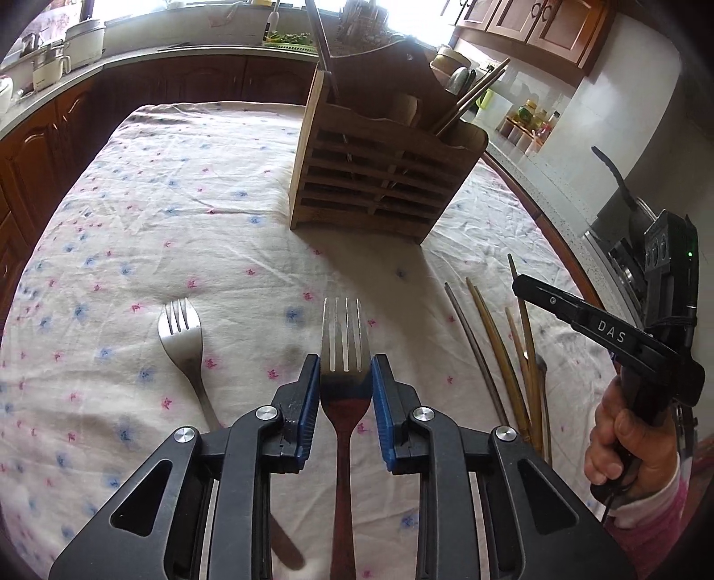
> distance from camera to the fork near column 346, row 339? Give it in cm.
13
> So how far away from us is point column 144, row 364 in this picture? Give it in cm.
14
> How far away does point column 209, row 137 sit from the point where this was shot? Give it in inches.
12
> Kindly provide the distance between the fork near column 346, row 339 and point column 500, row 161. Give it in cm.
73
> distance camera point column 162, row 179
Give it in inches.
9
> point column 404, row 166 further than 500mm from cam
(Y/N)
N.
